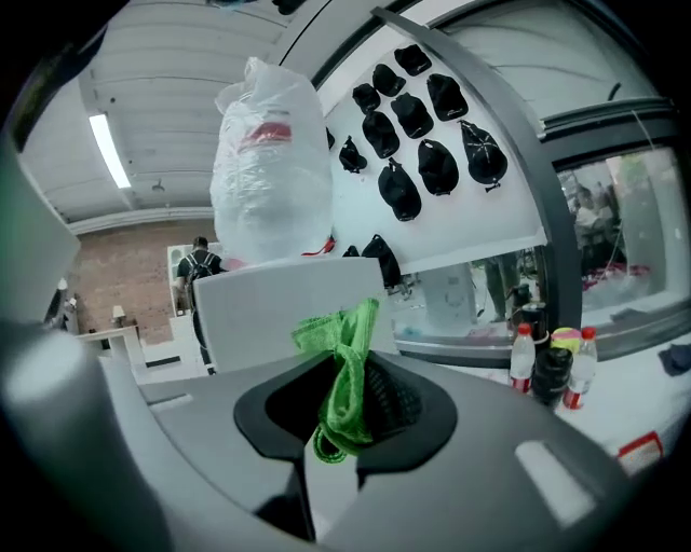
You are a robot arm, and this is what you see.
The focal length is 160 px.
- Where along the depth axis is the spot at <356, 336>, counting from the camera? No need to be exact.
- 99 mm
- Could you check if the spot at <305, 302> is closer to the camera than 250 mm?
- yes
- I'd like to know how much farther the spot at <268, 335> is than the cloth seen at <343, 367> from where the camera is. No need to be exact.
- 62 mm
- How far is the spot at <231, 341> from where the picture was taken? No need to be exact.
- 127 mm
- Tell me if the spot at <205, 189> is farther away than the spot at <257, 250>.
- yes
- how far is the cloth seen at <343, 367> from the spot at <257, 250> in real life
No need to be exact.
- 235 mm
- what is distance of the spot at <330, 306> to the camera
No need to be exact.
- 211 mm
